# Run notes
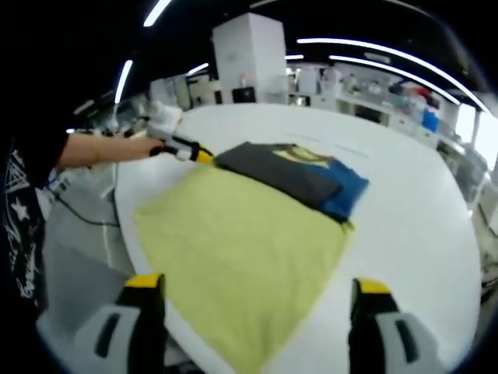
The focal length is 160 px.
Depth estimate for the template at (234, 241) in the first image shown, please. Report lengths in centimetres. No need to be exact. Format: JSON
{"answer_cm": 23}

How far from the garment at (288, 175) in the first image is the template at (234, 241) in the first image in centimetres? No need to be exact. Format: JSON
{"answer_cm": 18}

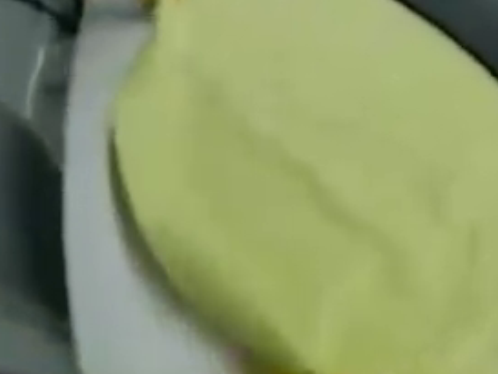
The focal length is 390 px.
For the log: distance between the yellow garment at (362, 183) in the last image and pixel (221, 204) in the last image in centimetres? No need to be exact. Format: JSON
{"answer_cm": 6}

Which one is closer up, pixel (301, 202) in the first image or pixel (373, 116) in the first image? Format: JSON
{"answer": "pixel (301, 202) in the first image"}

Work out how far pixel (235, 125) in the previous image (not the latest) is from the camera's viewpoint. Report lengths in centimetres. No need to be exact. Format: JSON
{"answer_cm": 70}

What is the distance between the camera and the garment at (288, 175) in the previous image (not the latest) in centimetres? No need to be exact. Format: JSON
{"answer_cm": 33}

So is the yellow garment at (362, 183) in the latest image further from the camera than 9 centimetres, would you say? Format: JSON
{"answer": true}

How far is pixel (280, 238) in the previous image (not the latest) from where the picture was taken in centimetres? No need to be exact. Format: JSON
{"answer_cm": 22}

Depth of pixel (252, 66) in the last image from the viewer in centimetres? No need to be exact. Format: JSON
{"answer_cm": 23}

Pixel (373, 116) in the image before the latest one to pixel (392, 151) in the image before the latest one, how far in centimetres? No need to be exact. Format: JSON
{"answer_cm": 283}

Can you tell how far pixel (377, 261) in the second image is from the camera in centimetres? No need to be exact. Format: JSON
{"answer_cm": 14}

